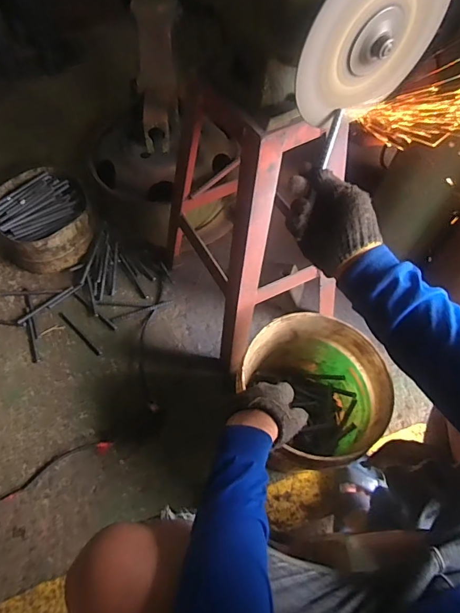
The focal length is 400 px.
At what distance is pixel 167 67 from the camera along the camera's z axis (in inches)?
40.21

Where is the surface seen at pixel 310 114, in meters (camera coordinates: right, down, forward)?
(0.102, -0.249, 0.506)

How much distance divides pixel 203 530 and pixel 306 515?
0.619 meters

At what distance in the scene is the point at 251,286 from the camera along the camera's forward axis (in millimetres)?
888

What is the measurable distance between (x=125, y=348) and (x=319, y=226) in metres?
0.777

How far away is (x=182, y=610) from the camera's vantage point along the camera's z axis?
0.415 metres

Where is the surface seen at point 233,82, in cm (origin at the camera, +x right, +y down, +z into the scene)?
(0.5, -37.6, 64.5)

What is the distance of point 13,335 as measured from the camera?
3.701ft

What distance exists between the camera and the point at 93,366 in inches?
43.58

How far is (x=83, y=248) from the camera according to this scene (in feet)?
4.060

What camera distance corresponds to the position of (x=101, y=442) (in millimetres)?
1018

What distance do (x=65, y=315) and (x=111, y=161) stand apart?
49.2 centimetres

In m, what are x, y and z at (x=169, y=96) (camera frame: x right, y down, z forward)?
(-0.169, -0.579, 1.048)

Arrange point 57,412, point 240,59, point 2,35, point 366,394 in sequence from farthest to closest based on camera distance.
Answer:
point 2,35 > point 57,412 > point 366,394 > point 240,59

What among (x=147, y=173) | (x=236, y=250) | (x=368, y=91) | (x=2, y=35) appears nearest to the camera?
(x=368, y=91)

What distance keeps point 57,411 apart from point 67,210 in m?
0.585

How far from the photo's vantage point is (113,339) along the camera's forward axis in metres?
1.146

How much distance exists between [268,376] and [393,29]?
30.67 inches

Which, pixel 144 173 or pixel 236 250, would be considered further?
pixel 144 173

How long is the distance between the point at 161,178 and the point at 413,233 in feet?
2.381

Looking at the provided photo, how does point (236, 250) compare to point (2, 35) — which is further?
point (2, 35)

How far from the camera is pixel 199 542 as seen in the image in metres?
0.456

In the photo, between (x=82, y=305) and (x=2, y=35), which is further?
(x=2, y=35)
